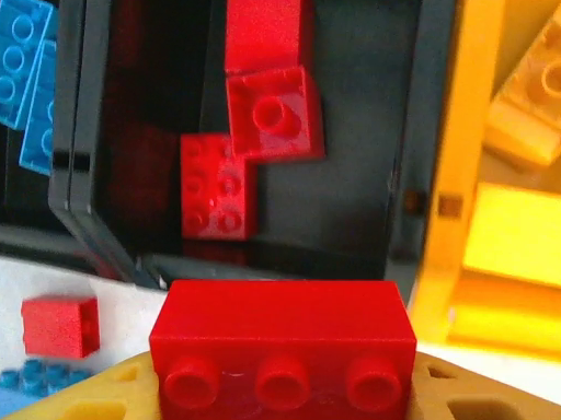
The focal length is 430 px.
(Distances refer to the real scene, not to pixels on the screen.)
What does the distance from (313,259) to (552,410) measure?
5.40 inches

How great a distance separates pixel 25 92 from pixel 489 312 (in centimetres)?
23.2

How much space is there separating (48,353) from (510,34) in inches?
10.97

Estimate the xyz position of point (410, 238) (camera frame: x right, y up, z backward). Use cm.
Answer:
(3.8, -0.8, -12.4)

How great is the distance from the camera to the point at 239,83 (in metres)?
0.17

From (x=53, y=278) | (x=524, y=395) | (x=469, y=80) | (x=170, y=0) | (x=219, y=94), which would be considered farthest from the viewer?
(x=53, y=278)

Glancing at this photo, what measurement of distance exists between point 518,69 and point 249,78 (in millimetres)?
103

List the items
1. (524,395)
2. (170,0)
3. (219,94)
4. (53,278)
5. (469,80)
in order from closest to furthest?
(524,395) < (469,80) < (170,0) < (219,94) < (53,278)

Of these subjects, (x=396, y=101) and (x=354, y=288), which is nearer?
(x=354, y=288)

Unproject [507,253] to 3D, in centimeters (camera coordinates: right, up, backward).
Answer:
(8.3, -1.6, -15.6)

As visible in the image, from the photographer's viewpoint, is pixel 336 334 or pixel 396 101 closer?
pixel 336 334

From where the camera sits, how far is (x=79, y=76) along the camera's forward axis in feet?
0.49

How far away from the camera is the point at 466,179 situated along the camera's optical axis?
119 millimetres

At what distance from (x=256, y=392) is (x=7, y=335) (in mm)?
256

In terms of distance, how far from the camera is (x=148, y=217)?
18.5cm

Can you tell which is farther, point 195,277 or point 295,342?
point 195,277

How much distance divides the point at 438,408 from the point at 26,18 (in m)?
0.25

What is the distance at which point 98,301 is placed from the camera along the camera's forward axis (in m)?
0.24

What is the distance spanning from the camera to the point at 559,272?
153 millimetres

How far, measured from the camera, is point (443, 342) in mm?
162

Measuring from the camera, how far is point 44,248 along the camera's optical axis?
0.20 metres

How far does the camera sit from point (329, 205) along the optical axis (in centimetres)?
20.6

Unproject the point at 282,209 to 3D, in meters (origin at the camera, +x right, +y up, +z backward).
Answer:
(0.001, 0.000, -0.212)
